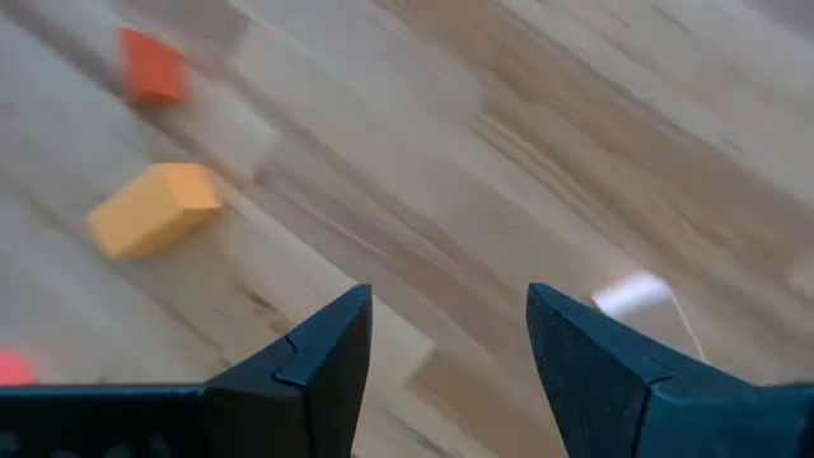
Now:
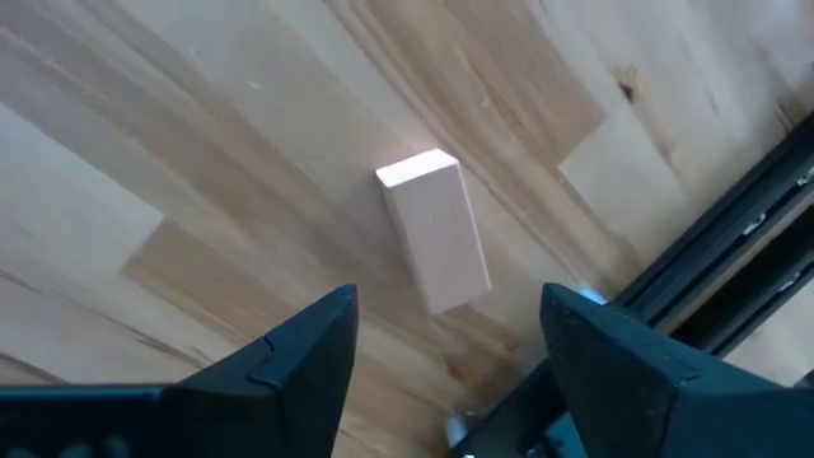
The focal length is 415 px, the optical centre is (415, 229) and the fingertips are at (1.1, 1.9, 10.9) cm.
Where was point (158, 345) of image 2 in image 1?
[431, 446]
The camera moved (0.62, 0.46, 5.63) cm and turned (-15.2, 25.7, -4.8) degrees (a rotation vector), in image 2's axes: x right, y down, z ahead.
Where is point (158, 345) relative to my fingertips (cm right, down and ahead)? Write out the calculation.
In image 1: (431, 446)
Lens distortion: small
Without the rotation = (431, 446) rotated by (15.2, -25.7, 4.8) degrees = (228, 325)
Shift in x = 228 - 158 = 70 px
Pixels from centre = 228 - 415 = -187 px
Depth = (focal length × move right - pixels from centre × move ahead) / shift = (415 × 0.62 - (-187) × 5.63) / 70 = (257.3 - (-1052.81)) / 70 = 1310.11 / 70 = 18.7 cm
Right of the camera = (x - centre x) × depth / focal length = (158 - 415) × 18.7 / 415 = -11.6 cm
Down from the camera = (y - centre y) × depth / focal length = (345 - 229) × 18.7 / 415 = 5.2 cm
Offset = (right, down, depth) - fingertips = (-11.6, 5.2, 18.7) - (1.1, 1.9, 10.9) = (-12.7, 3.3, 7.8) cm
Would closing now pinch that exact spot? no
